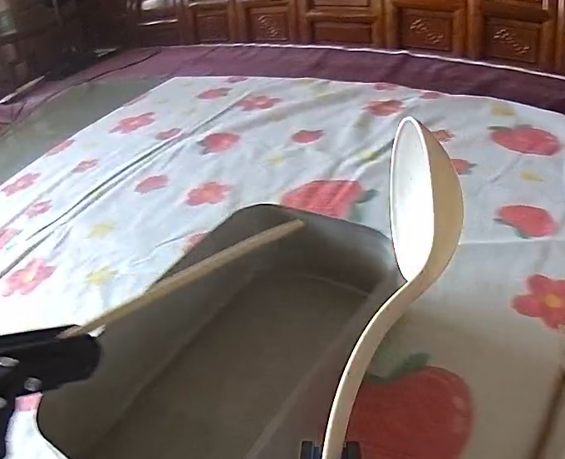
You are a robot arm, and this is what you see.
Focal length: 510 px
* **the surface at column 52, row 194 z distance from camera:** 56.2 cm
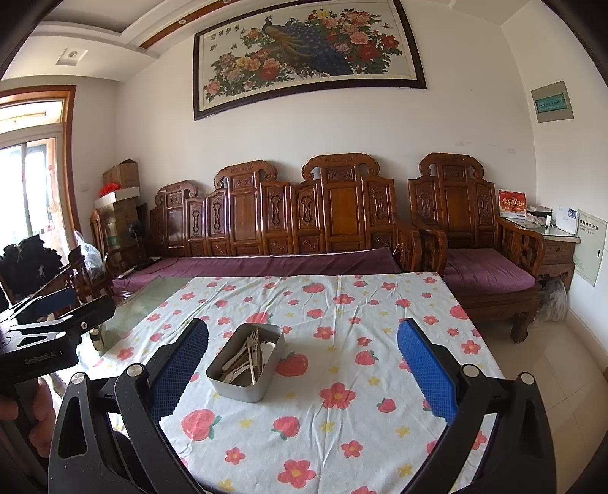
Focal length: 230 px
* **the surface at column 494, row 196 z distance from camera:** 121.5 cm
